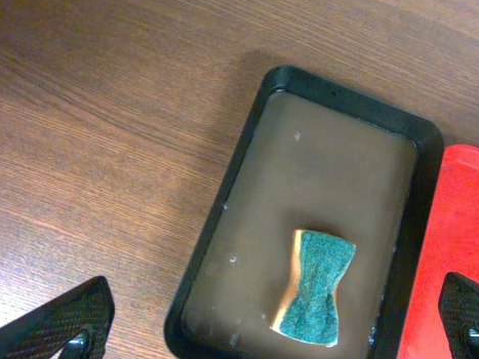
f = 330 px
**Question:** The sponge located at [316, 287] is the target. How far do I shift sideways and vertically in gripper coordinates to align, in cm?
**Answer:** 3.1 centimetres right, then 14.3 centimetres down.

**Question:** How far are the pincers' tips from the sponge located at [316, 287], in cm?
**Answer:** 20.7 centimetres.

